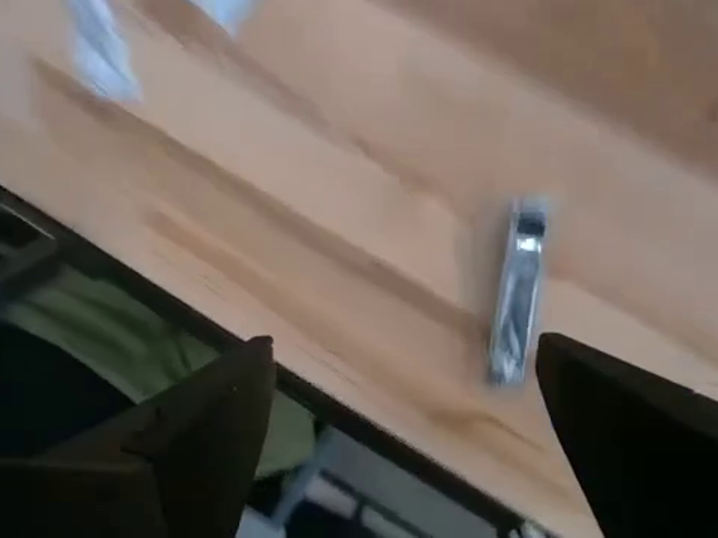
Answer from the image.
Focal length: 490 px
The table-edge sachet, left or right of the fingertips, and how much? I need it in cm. right 4.6 centimeters
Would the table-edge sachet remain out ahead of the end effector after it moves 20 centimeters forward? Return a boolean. false
